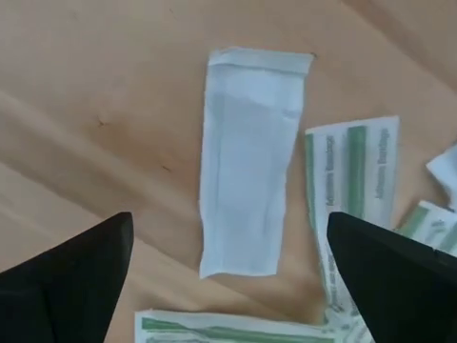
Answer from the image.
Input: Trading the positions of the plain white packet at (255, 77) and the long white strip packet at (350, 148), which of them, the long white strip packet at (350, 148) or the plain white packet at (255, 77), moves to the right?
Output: the plain white packet
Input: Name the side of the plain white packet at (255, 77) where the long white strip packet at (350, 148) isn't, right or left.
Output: left
